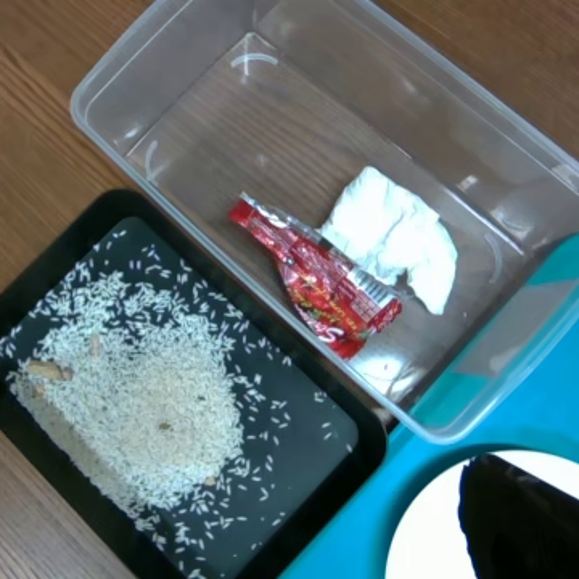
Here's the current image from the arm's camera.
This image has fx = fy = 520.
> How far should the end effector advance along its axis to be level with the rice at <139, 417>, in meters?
Looks like 0.243 meters.
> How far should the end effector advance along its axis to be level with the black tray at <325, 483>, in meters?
Looks like 0.210 meters.
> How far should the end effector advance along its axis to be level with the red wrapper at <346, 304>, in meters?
Looks like 0.251 meters.
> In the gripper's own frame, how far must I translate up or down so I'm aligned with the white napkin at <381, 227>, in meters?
The gripper should go 0.050 meters down.
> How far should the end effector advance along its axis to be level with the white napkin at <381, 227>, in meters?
Looks like 0.284 meters.
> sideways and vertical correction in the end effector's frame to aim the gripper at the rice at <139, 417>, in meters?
Aligning the claw with the rice at <139, 417> in the gripper frame takes 0.057 meters to the left and 0.187 meters down.
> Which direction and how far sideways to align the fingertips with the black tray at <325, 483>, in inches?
About 3.2 inches to the right.
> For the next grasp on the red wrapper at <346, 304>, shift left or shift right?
Easy: right.
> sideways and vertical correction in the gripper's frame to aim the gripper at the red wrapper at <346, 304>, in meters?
You'd move 0.092 meters to the right and 0.096 meters down.
